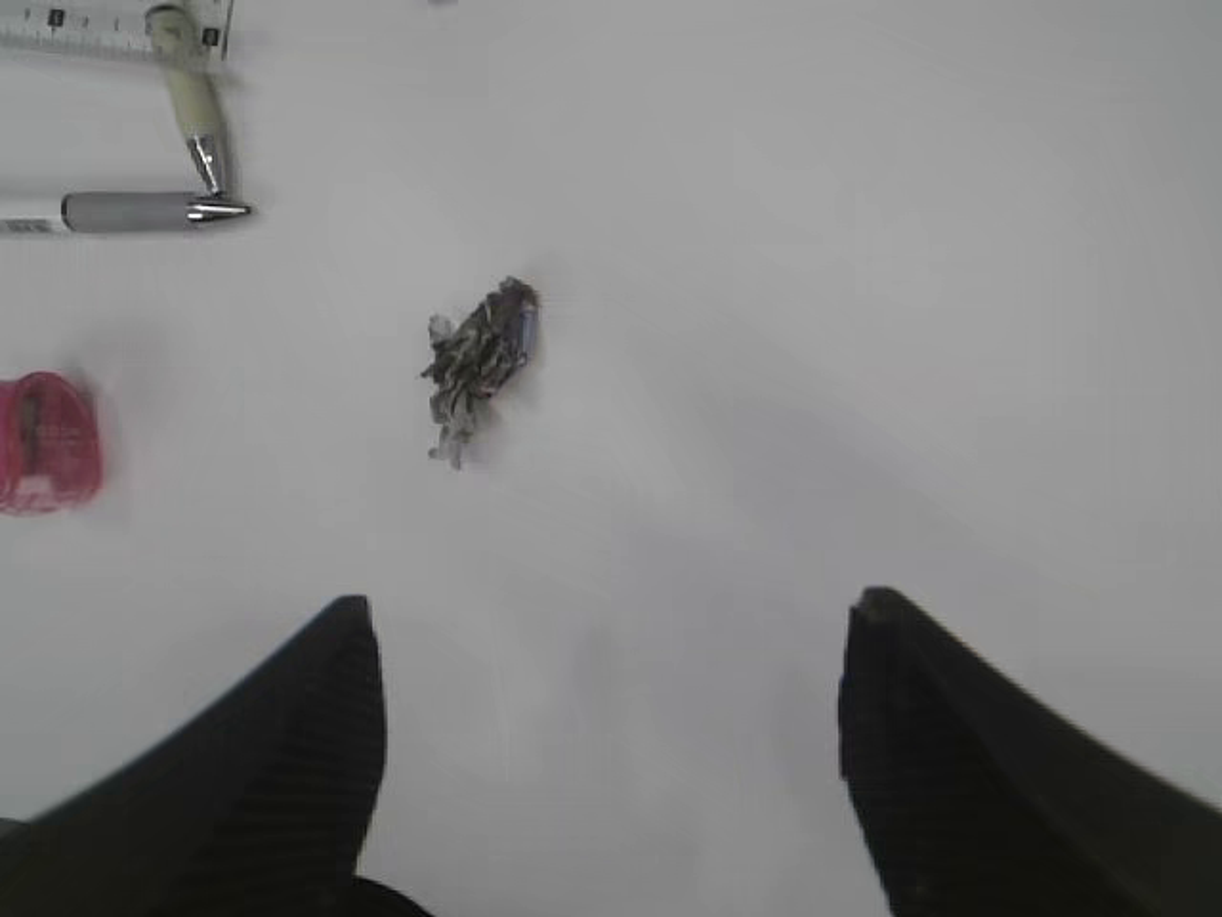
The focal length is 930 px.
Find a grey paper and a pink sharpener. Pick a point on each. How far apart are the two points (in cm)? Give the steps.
Grey paper: pixel (476, 365), depth: about 26.4 cm
Pink sharpener: pixel (48, 442), depth: about 27.4 cm
Difference in the image plane: about 12.7 cm
Depth difference = 27.4 - 26.4 = 1.0 cm
Total distance = sqrt(difference in the image plane^2 + depth difference^2) = sqrt(12.7^2 + 1.0^2) = 12.7 cm
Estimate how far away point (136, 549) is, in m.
0.294
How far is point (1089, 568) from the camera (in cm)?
25.5
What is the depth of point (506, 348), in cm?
26.6
